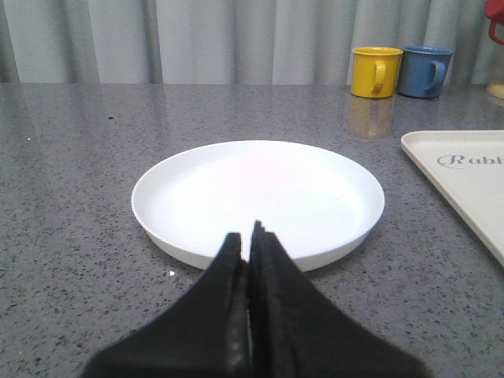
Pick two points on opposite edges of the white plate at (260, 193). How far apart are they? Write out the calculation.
Actual size: about 17.2 cm
Edge pixels: (130, 201), (383, 209)
Apparent size = sqrt((383 - 130)^2 + (209 - 201)^2) = 253 px
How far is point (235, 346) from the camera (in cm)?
7.0
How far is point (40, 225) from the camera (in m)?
0.28
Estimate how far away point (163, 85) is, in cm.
69.7
